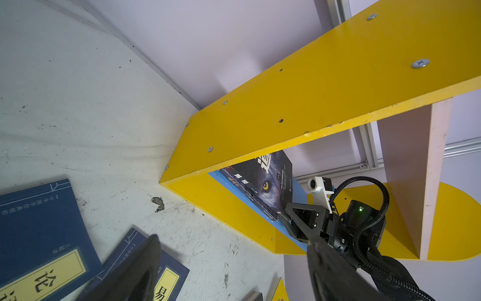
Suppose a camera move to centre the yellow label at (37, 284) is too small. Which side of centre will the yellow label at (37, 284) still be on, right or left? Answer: left
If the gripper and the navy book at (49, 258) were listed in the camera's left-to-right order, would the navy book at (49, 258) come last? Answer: no
